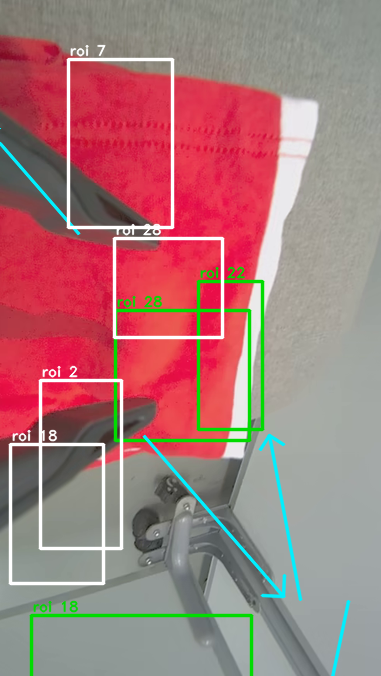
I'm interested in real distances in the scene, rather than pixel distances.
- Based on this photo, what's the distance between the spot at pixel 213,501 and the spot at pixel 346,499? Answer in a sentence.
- I get 33.3 cm.
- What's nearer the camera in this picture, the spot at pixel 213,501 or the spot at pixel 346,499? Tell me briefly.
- Should be the spot at pixel 346,499.
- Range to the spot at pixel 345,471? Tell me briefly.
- Maybe 61.6 cm.
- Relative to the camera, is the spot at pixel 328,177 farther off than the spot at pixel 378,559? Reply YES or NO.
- NO
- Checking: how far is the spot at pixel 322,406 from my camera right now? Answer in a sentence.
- It's about 64.6 cm away.
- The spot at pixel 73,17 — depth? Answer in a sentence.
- The spot at pixel 73,17 sits about 13.4 cm away.
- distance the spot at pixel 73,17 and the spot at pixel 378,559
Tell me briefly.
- About 70.1 cm, straight-line.
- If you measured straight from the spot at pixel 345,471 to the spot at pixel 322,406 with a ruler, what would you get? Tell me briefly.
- About 10.4 cm.
